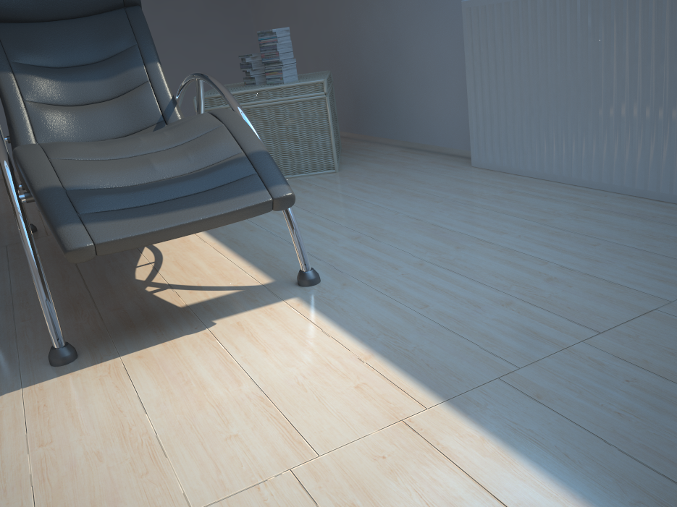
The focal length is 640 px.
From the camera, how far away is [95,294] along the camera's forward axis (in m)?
2.24

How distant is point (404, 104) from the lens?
392 centimetres

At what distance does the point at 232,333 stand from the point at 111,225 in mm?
439

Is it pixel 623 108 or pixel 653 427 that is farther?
pixel 623 108

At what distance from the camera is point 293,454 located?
123cm

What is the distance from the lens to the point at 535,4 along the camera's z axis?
2658 millimetres

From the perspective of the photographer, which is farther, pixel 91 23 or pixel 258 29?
pixel 258 29

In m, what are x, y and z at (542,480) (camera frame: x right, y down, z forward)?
(0.34, 0.38, 1.08)

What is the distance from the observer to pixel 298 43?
16.3ft

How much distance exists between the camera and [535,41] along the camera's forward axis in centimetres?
271

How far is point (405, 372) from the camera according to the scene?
4.82 ft

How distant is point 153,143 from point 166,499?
119cm

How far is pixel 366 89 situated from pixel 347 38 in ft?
1.22

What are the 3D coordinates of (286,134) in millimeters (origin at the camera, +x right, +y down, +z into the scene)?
(-289, -657, 3553)

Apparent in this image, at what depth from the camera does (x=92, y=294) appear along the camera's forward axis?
224cm

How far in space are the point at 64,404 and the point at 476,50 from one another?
7.86 ft

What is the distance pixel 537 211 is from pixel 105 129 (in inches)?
70.7

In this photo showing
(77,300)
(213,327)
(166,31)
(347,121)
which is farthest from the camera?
(166,31)

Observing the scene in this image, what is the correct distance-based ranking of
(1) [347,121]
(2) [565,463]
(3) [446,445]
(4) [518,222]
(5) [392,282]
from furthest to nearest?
(1) [347,121] > (4) [518,222] > (5) [392,282] > (3) [446,445] > (2) [565,463]

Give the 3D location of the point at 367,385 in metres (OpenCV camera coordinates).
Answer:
(0.06, 0.30, 1.44)

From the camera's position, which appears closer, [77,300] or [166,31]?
[77,300]

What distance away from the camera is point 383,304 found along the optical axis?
184cm

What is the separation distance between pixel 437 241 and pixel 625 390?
1.06 metres
